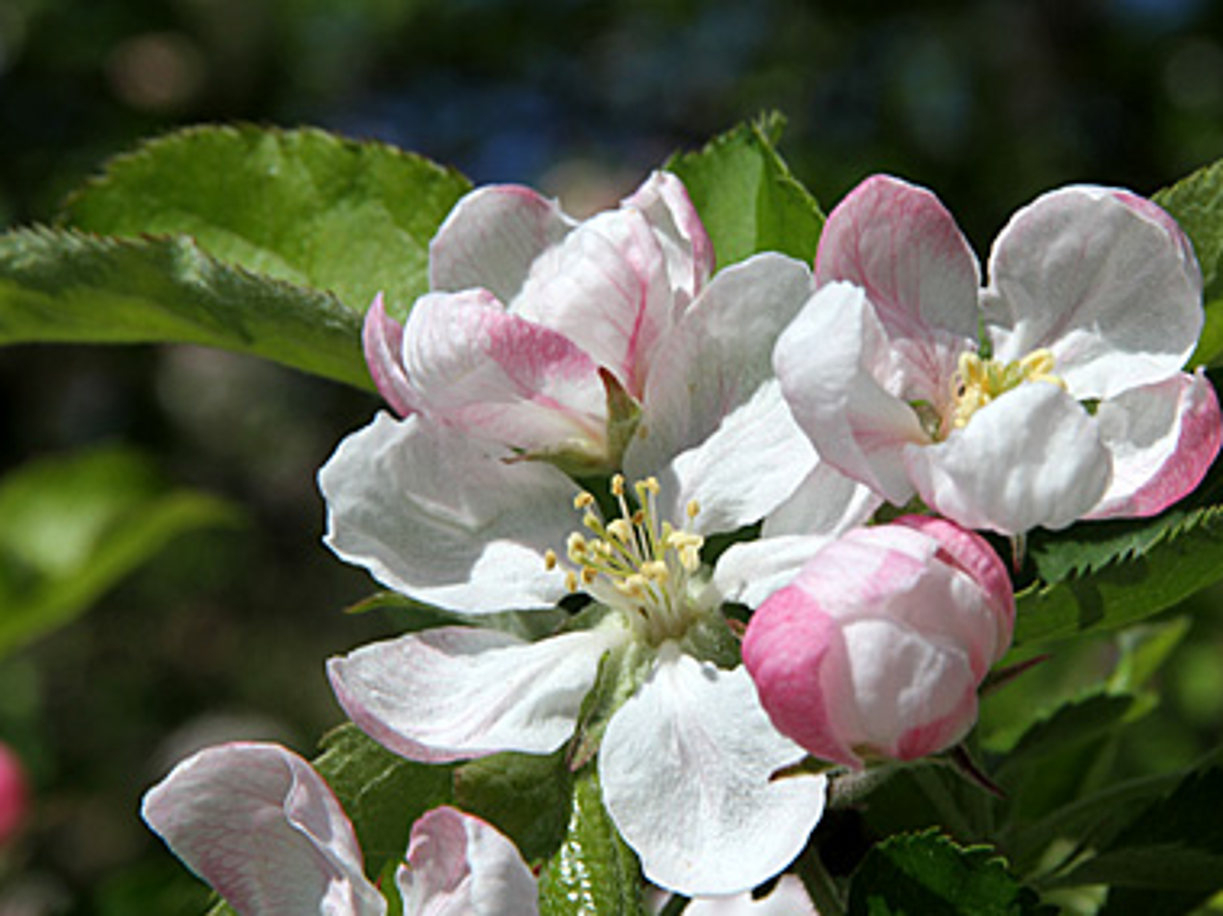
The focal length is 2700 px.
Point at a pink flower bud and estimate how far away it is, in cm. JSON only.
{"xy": [882, 640], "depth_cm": 19.8}
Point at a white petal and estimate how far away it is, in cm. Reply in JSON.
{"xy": [469, 691], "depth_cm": 21.8}
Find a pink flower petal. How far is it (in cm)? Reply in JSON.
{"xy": [272, 846], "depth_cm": 21.7}
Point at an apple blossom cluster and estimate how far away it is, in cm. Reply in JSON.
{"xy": [679, 533], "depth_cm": 22.6}
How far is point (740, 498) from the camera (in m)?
0.23
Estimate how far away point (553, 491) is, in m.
0.23
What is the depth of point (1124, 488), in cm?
21.2
